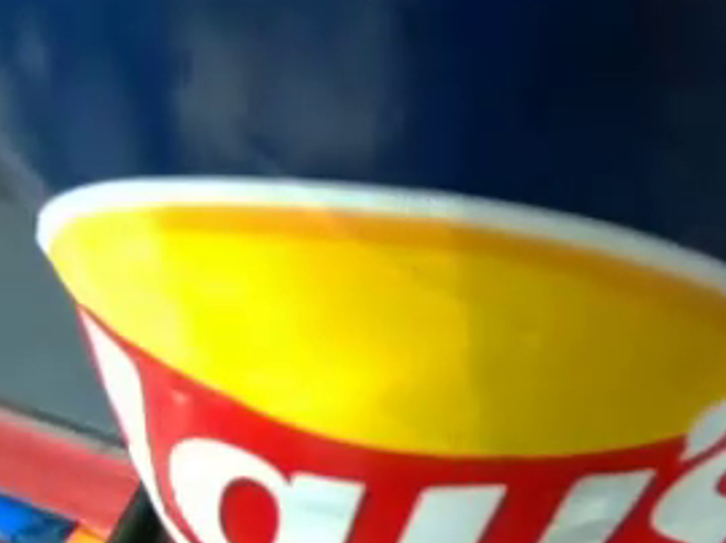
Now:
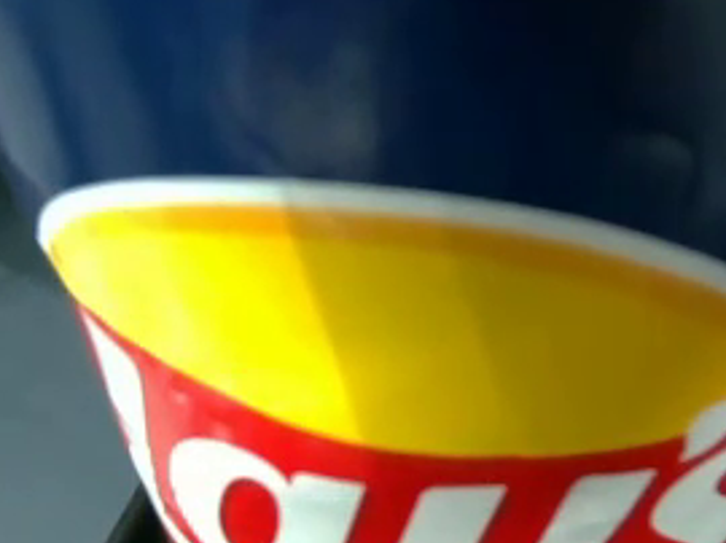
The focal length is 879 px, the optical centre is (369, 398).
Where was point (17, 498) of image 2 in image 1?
[74, 358]
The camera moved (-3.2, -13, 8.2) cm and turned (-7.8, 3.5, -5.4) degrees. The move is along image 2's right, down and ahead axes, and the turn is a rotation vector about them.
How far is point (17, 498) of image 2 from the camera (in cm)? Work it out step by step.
Match in image 1: (74, 358)
Lens distortion: small
With the camera's turn undone = (74, 358) rotated by (7.8, -3.5, 5.4) degrees = (18, 203)
Disparity in y = 203 − 498 = -295 px
Pixels from centre = 203 − 398 = -195 px
Depth = (focal length × move down − pixels from centre × move ahead) ÷ disparity = (879 × (-13) − (-195) × 8.2) ÷ (-295) = (-11427 − (-1599)) ÷ (-295) = -9828 ÷ (-295) = 33.3 cm
